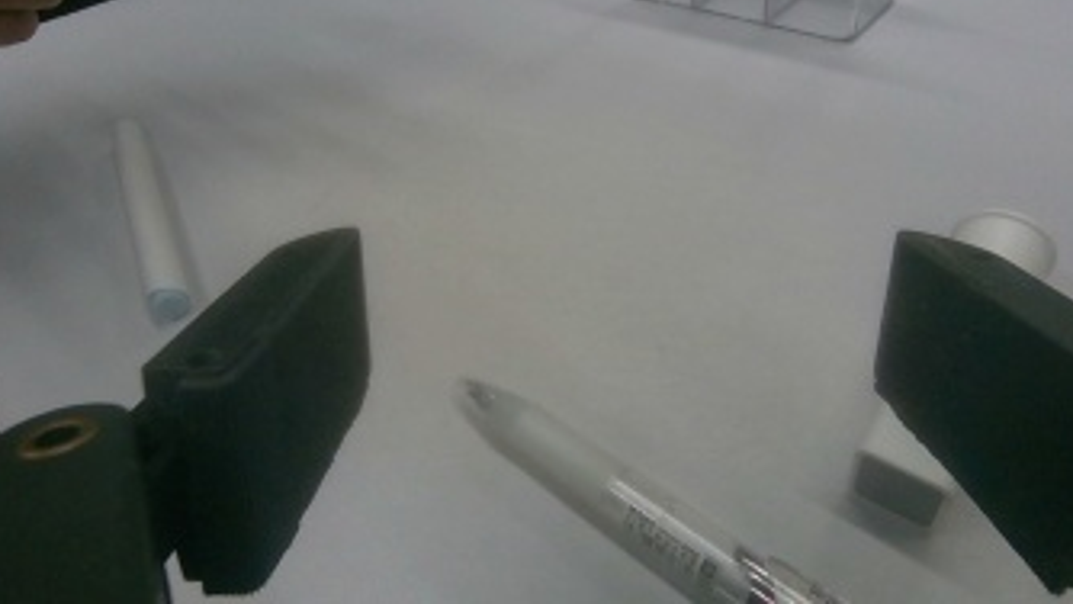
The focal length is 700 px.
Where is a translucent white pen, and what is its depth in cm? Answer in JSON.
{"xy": [689, 550], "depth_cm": 15.9}
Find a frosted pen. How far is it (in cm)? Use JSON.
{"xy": [139, 178], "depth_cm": 29.5}
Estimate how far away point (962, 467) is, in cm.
8.1
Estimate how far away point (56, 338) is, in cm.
23.7
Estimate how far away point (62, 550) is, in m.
0.05
